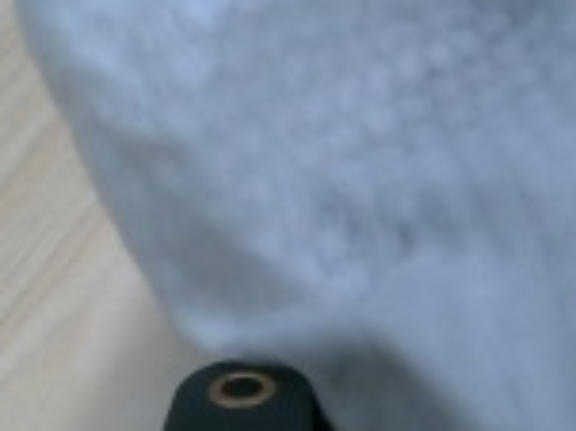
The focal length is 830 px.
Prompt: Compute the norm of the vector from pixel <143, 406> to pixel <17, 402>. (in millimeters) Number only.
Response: 21

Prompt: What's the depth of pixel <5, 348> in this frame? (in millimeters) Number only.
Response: 148

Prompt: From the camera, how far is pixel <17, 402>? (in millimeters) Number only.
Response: 142

